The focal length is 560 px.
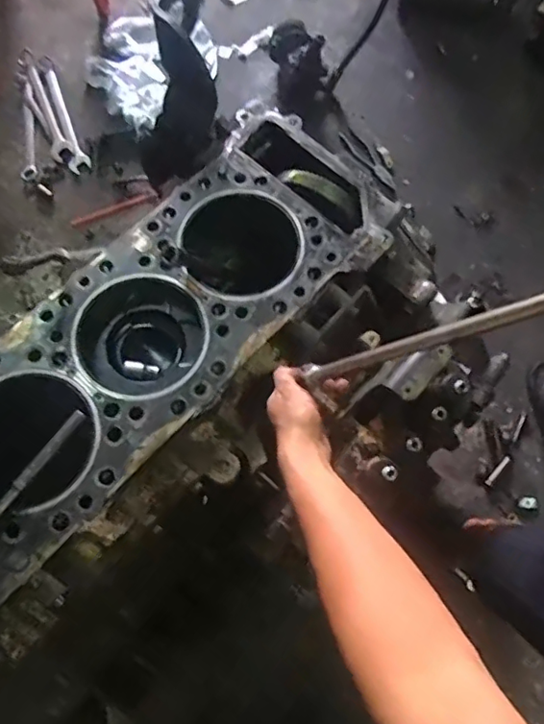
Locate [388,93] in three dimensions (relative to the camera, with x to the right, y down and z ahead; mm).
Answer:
(328, -755, 1570)

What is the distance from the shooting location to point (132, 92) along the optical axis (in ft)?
5.00

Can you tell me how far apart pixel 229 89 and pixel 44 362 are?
121.5cm

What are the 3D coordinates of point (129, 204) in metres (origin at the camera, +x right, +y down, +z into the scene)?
(-0.380, -0.420, 1.485)

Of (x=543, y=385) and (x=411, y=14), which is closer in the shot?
(x=543, y=385)

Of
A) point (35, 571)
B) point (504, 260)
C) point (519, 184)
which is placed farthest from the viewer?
point (519, 184)

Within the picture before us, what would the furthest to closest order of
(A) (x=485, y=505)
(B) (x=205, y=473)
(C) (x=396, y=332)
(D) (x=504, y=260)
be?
(D) (x=504, y=260)
(A) (x=485, y=505)
(C) (x=396, y=332)
(B) (x=205, y=473)

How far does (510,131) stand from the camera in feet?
5.54

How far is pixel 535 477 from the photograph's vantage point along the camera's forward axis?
1.31 metres

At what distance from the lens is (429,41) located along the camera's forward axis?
159.4 cm

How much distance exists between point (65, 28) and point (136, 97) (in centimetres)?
31.2

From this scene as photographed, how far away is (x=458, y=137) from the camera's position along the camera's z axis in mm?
1723

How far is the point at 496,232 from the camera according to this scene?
1.46m

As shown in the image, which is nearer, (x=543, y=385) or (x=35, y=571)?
(x=35, y=571)

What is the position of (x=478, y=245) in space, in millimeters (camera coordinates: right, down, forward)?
(538, -305, 1457)

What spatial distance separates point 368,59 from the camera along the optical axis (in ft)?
5.16

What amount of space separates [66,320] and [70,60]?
1324 mm

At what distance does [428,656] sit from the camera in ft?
1.09

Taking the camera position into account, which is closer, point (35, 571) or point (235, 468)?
point (35, 571)

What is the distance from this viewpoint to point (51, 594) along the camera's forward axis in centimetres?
53.2

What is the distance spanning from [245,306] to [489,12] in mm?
1368

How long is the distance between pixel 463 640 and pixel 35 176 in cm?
154.2

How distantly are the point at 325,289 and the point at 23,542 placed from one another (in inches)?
16.28
